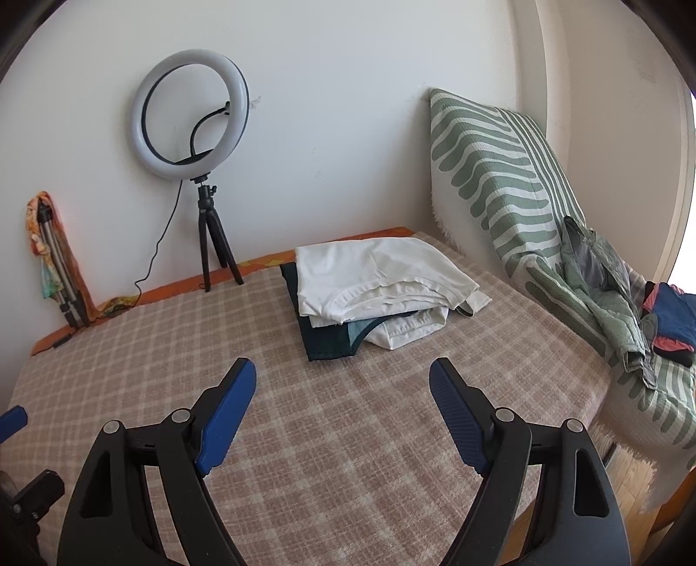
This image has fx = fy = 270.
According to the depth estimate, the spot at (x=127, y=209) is 41 cm from the camera.
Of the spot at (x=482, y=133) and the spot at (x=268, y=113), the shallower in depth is the spot at (x=268, y=113).
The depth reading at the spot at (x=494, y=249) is 55 cm.
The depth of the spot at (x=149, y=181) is 41 cm.
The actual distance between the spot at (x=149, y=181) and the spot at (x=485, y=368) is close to 67 cm.
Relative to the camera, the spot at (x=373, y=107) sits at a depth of 53 cm.
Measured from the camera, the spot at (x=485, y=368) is 31 cm away.
